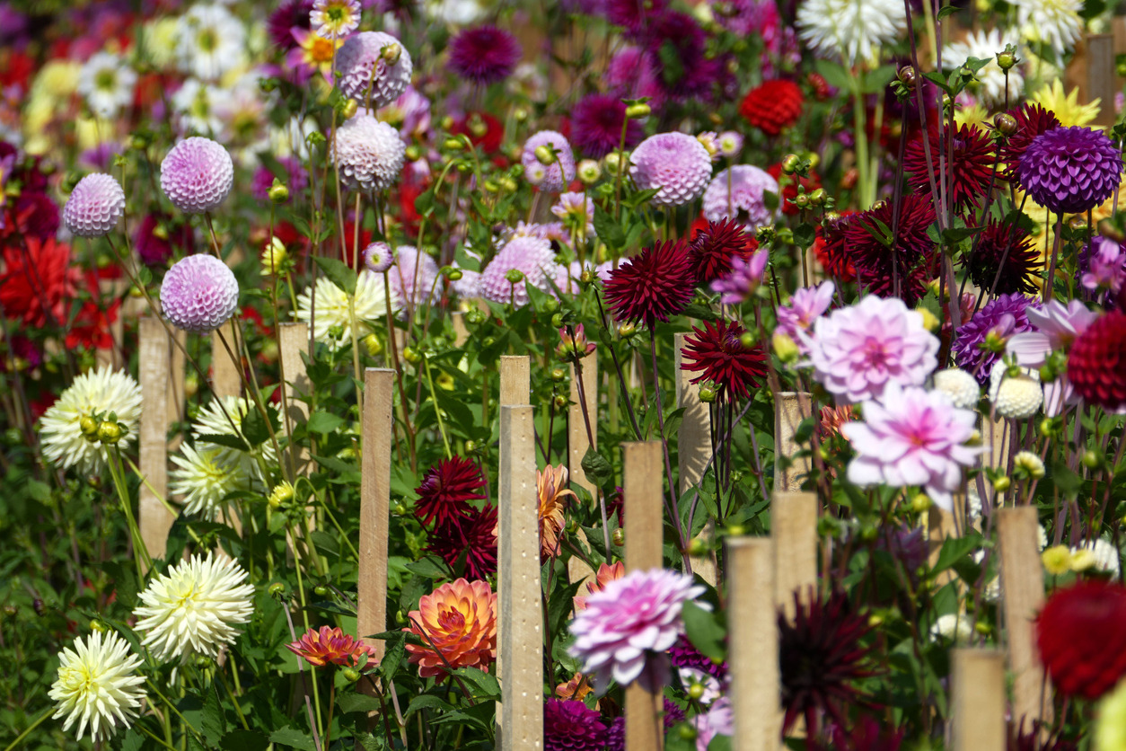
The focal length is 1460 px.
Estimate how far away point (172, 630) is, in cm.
185.9
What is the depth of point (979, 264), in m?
1.844
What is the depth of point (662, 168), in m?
2.174
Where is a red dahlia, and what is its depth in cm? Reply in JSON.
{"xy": [960, 169], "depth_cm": 186.4}
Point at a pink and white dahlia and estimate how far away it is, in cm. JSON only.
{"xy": [912, 441], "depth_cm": 134.1}
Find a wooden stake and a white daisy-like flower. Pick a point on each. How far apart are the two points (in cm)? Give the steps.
Wooden stake: pixel (373, 506), depth ~ 180.4 cm
White daisy-like flower: pixel (195, 607), depth ~ 184.8 cm
Difference across the image ~ 26.7 cm
Depth difference = 184.8 - 180.4 = 4.4 cm
Distance = sqrt(difference across the image**2 + depth difference**2) = sqrt(26.7**2 + 4.4**2) = 27.1 cm
